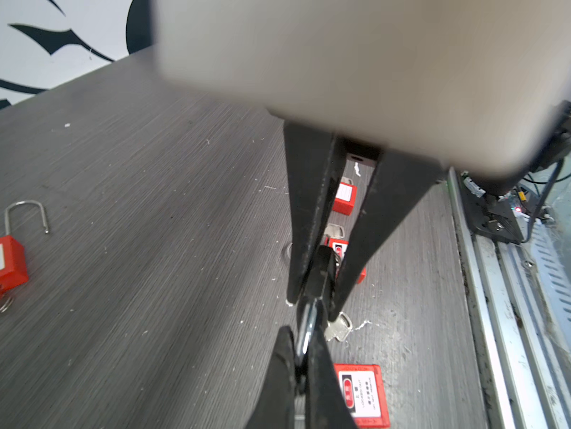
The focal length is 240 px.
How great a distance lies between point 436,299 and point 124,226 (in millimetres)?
365

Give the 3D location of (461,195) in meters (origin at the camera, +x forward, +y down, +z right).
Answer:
(0.367, -0.029, 0.283)

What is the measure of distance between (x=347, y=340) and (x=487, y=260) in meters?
0.22

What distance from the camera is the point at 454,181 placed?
0.39 metres

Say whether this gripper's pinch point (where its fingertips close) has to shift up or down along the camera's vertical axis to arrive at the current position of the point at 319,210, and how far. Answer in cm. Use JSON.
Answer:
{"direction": "up", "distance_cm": 4.9}

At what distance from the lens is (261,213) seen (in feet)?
1.03

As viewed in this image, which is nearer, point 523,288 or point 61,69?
point 523,288

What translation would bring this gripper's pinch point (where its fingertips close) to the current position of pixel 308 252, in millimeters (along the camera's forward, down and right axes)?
(0, -33, 5)

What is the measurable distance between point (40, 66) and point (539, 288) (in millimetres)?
835

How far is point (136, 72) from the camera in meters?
0.51

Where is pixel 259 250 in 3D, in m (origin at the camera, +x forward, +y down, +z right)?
(0.283, 0.038, -0.029)

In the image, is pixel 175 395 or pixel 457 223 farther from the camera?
pixel 457 223

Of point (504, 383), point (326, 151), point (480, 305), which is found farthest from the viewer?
point (480, 305)

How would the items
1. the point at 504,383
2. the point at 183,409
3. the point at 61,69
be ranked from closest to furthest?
the point at 183,409 → the point at 504,383 → the point at 61,69

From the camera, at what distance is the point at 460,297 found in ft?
0.88

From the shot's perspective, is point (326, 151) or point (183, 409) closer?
point (326, 151)

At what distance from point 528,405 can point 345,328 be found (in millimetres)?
171

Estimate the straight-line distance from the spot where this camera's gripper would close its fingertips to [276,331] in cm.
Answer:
14.8

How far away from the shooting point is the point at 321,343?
83 millimetres

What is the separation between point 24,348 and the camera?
21.2 centimetres

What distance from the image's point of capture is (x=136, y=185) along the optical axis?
327 millimetres

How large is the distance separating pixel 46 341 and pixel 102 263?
6.8 centimetres

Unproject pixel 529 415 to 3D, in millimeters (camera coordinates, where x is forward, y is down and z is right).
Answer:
(207, 166, 216)

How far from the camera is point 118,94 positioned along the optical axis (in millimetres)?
456

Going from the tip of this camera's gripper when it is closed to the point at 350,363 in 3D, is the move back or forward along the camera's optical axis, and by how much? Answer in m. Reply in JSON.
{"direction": "forward", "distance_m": 0.126}

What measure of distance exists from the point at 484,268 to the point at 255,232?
0.963ft

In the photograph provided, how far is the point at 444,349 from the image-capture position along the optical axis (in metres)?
0.23
